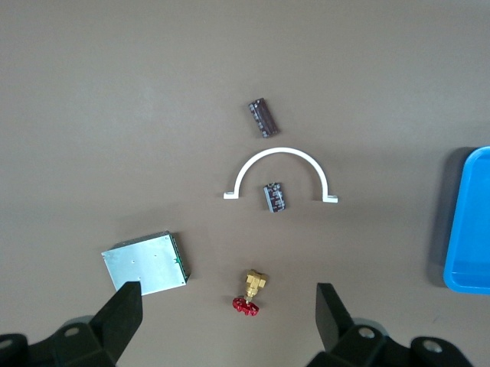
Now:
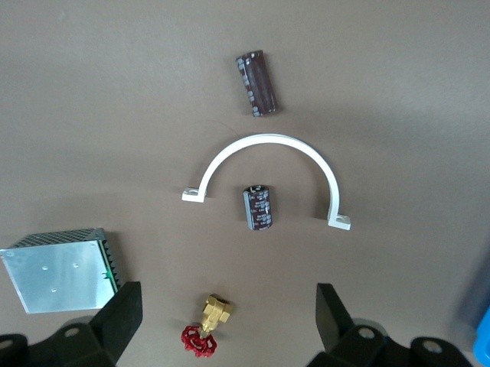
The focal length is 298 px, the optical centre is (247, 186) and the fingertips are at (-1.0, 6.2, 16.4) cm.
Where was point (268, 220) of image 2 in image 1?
[282, 204]
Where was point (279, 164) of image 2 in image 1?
[285, 166]
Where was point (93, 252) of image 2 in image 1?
[166, 244]
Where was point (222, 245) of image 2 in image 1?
[253, 229]
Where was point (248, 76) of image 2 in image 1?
[257, 114]
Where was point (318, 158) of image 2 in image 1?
[309, 159]
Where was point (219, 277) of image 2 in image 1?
[254, 255]
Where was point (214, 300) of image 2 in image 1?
[253, 273]
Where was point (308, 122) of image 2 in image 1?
[299, 137]
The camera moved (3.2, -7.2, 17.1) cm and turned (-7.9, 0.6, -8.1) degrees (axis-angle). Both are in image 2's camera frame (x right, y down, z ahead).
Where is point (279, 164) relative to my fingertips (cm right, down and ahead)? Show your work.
Match in image 1: (285, 166)
Lens distortion: small
Corrected for the turn = (285, 166) rotated by (7.9, -0.6, 8.1) degrees = (288, 130)
Shift in y = 130 - 164 = -34 px
Pixels from centre = 130 - 186 = -56 px
Depth = (focal length · move down - pixels from centre · move ahead) / shift = (298 · (-7.2) - (-56) · 17.1) / (-34) = (-2145.6 - (-957.6)) / (-34) = -1188 / (-34) = 34.9 cm
Right of the camera = (x - centre x) · depth / focal length = (279 - 247) · 34.9 / 298 = 3.7 cm
Down from the camera = (y - centre y) · depth / focal length = (164 - 186) · 34.9 / 298 = -2.6 cm
Offset = (right, down, depth) - fingertips = (3.7, -2.6, 34.9) - (-1.0, 6.2, 16.4) = (4.7, -8.8, 18.5) cm
If I closed now, would that point be between the fingertips? no
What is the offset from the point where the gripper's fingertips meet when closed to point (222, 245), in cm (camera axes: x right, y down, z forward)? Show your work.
Match in image 1: (253, 229)
Lens distortion: small
Corrected for the turn = (253, 229) rotated by (7.9, -0.6, 8.1) degrees = (247, 188)
Shift in y = 188 - 245 = -57 px
Pixels from centre = 188 - 186 = 2 px
Depth = (focal length · move down - pixels from centre · move ahead) / shift = (298 · (-7.2) - 2 · 17.1) / (-57) = (-2145.6 - 34.2) / (-57) = -2179.8 / (-57) = 38.2 cm
Right of the camera = (x - centre x) · depth / focal length = (222 - 247) · 38.2 / 298 = -3.2 cm
Down from the camera = (y - centre y) · depth / focal length = (245 - 186) · 38.2 / 298 = 7.6 cm
Offset = (right, down, depth) - fingertips = (-3.2, 7.6, 38.2) - (-1.0, 6.2, 16.4) = (-2.2, 1.4, 21.8) cm
If I closed now, would that point be between the fingertips? no
